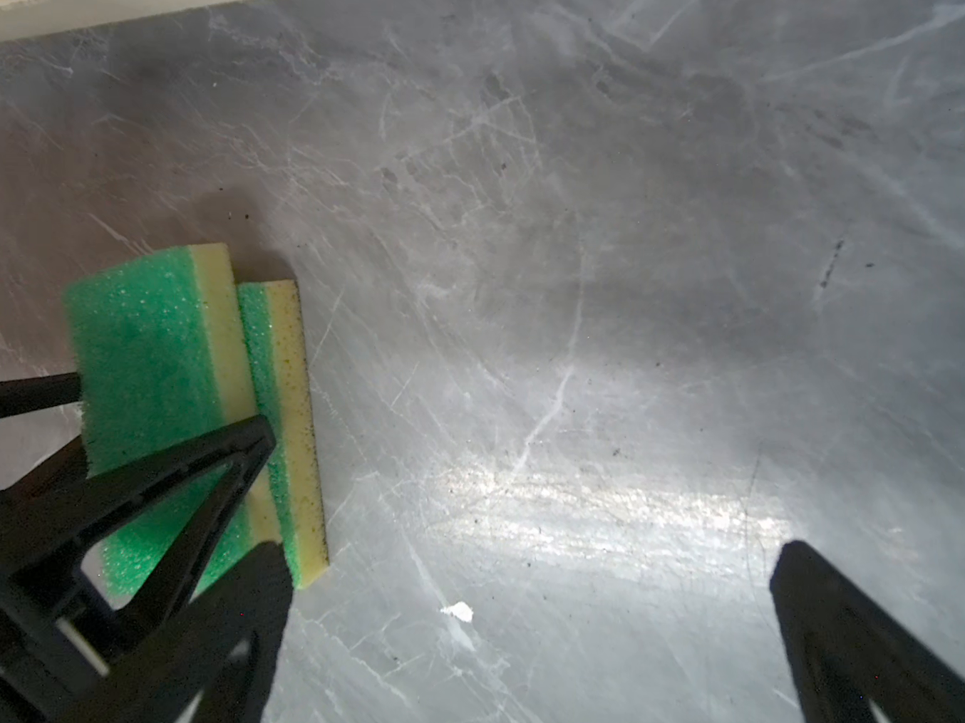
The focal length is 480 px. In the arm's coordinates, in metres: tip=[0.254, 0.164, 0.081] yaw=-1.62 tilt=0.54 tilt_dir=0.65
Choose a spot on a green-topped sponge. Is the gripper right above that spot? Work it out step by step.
Green-topped sponge: at (270, 304)
Going straight down, the gripper lands at: (607, 441)
Offset right in the image ≈ -0.126 m
Offset up in the image ≈ 0.040 m
Image right, in the arm's axes = (cos(yaw), sin(yaw)) = (cos(-1.62), sin(-1.62)) = (-0.049, -0.999)
Image up, in the arm's axes = (-sin(yaw), cos(yaw)) = (0.999, -0.049)
Move = offset right × image right + offset up × image up = -0.126 × (-0.049, -0.999) + 0.040 × (0.999, -0.049) = (0.046, 0.124) m
New position = tip + move = (0.254, 0.164) + (0.046, 0.124) = (0.300, 0.288) m
Distance to move = √(0.046² + 0.124²) = 0.132 m
Lined up (within 0.02 m)? 0.132 ≥ 0.02, so no
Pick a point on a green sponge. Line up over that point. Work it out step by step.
Green sponge: at (156, 331)
Going straight down, the gripper lands at: (607, 441)
Offset right in the image ≈ -0.152 m
Offset up in the image ≈ 0.033 m
Image right, in the arm's axes = (cos(yaw), sin(yaw)) = (cos(-1.62), sin(-1.62)) = (-0.049, -0.999)
Image up, in the arm's axes = (-sin(yaw), cos(yaw)) = (0.999, -0.049)
Move = offset right × image right + offset up × image up = -0.152 × (-0.049, -0.999) + 0.033 × (0.999, -0.049) = (0.040, 0.150) m
New position = tip + move = (0.254, 0.164) + (0.040, 0.150) = (0.294, 0.314) m
Distance to move = √(0.040² + 0.150²) = 0.155 m
Lined up before moving (within 0.02 m)? 0.155 ≥ 0.02, so no
